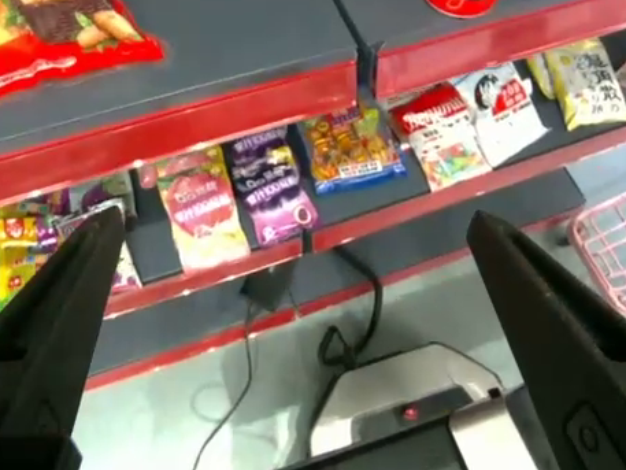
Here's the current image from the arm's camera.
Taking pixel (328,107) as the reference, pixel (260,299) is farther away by 682 mm.
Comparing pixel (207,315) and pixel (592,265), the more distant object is pixel (592,265).
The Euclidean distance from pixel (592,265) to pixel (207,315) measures 1024 mm.
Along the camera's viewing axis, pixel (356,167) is 773 mm out.
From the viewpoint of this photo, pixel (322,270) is 1158 mm away.
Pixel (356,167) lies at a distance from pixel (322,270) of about 439 mm.
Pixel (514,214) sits 1279 mm from the camera.
